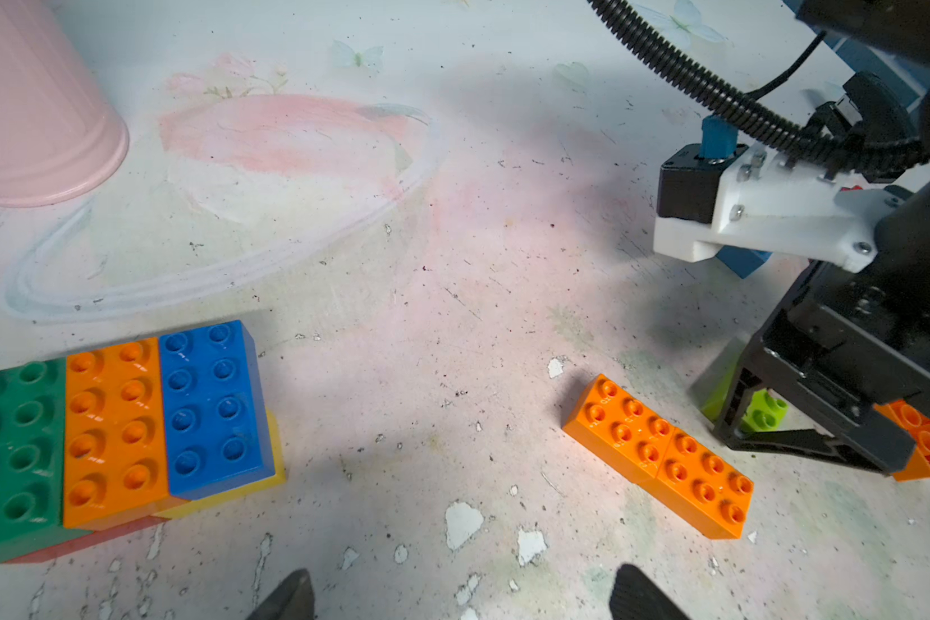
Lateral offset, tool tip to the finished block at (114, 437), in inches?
Left: 5.2 inches.

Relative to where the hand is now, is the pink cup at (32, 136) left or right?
Left.

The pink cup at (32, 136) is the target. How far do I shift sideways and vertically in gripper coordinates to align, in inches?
Left: 8.6 inches; up: 3.8 inches.

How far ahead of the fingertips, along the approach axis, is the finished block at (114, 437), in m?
0.052 meters.

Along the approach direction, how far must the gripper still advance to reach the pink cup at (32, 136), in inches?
6.2 inches.

